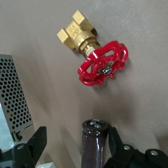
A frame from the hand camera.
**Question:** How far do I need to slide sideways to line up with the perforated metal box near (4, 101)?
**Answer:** About 9.2 centimeters left.

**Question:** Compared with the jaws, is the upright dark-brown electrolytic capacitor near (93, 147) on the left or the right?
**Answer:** Should be right.

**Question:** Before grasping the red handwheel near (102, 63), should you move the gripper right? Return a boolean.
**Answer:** true

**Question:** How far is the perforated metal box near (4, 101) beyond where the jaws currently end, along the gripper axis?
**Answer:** Approximately 0.9 centimeters.

